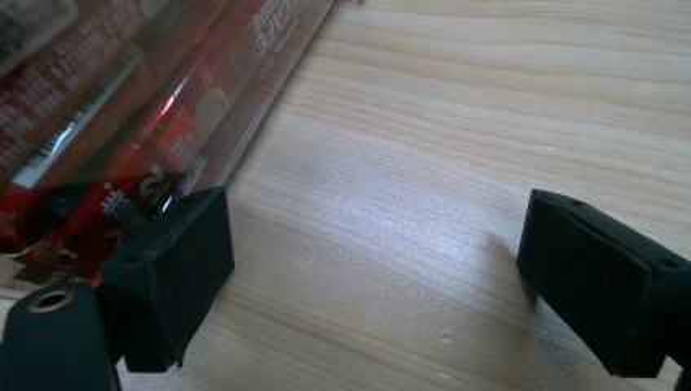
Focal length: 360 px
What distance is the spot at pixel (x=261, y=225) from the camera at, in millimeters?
106 mm
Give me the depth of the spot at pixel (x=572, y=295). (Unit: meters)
0.072 m
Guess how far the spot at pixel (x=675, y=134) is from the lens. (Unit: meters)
0.118 m
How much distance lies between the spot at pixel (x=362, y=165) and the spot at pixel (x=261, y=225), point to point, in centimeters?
3.7 cm
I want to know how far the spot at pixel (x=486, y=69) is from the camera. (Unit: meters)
0.132 m
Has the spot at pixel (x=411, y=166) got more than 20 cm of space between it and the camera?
No
